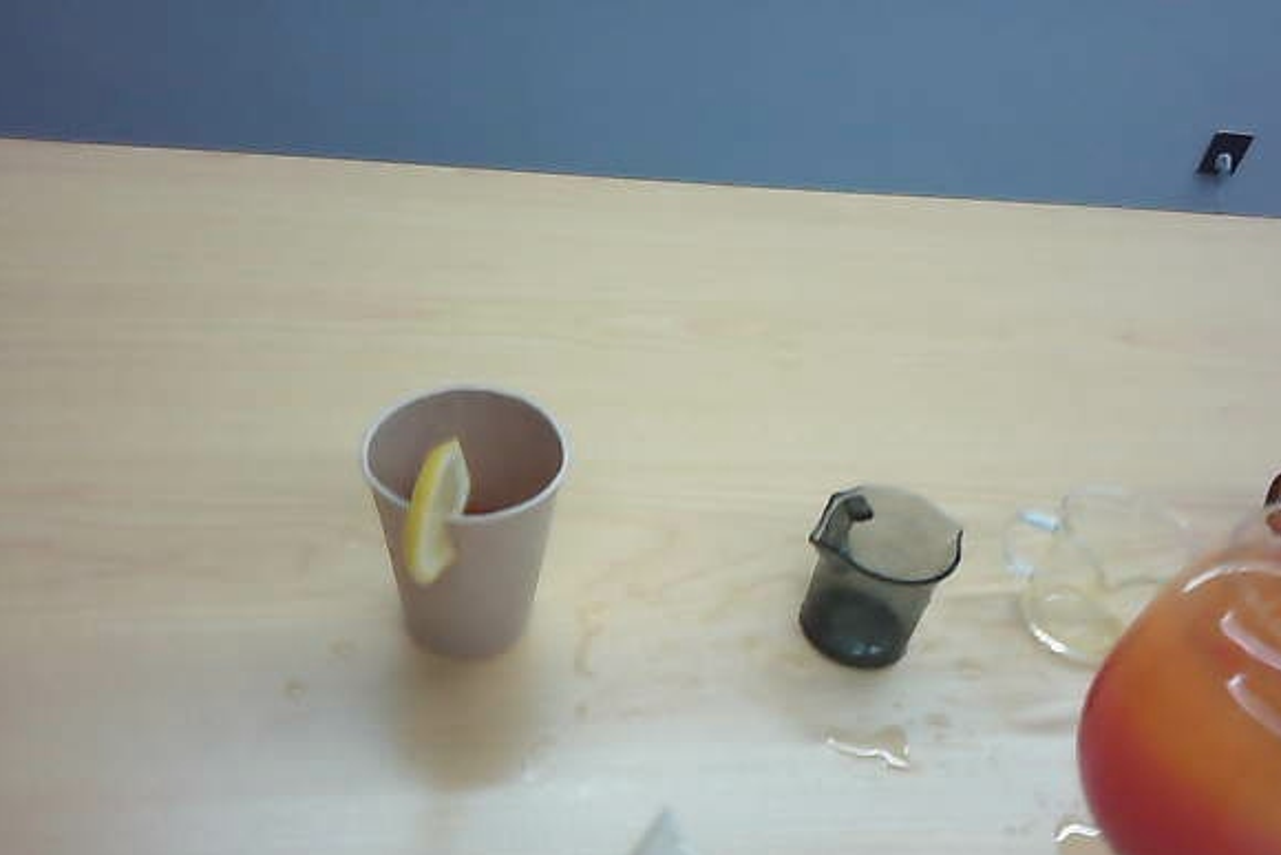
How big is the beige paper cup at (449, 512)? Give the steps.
True size ≈ 10.5 cm
Edges: (417, 640), (481, 388)
Apparent size = √((481 - 417)² + (640 - 388)²) = 260 px
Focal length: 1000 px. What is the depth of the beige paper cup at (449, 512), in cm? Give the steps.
Depth = focal length × true size / apparent size = 1000 × 10.5 / 260 = 40.4 cm
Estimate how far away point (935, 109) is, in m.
1.782
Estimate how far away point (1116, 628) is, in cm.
48.3
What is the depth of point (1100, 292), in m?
0.729
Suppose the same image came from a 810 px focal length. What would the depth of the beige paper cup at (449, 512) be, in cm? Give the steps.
Depth = focal length × true size / apparent size = 810 × 10.5 / 260 = 32.7 cm
